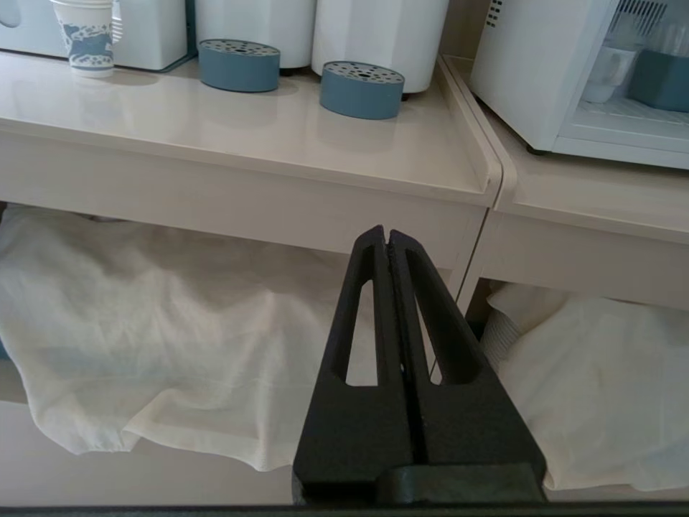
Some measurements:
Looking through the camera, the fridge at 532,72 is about 0.619 m away.
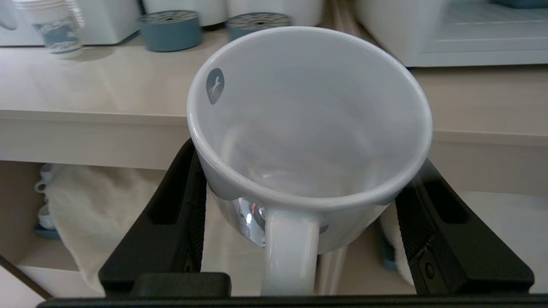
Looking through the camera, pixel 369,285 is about 0.662 m away.
